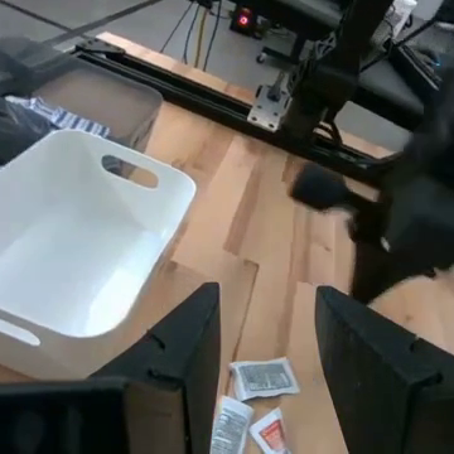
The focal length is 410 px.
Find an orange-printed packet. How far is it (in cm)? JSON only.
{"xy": [266, 430], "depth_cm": 30.8}
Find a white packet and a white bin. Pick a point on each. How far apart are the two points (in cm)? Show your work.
White packet: pixel (264, 377), depth ≈ 33.9 cm
White bin: pixel (34, 256), depth ≈ 35.2 cm
Gap in the image plane ≈ 22.2 cm
Depth gap = 35.2 - 33.9 = 1.3 cm
Distance = √(gap in the image plane² + depth gap²) = √(22.2² + 1.3²) = 22.2 cm
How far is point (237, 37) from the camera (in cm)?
373.4
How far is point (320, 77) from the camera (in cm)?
56.9
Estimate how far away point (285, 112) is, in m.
0.640
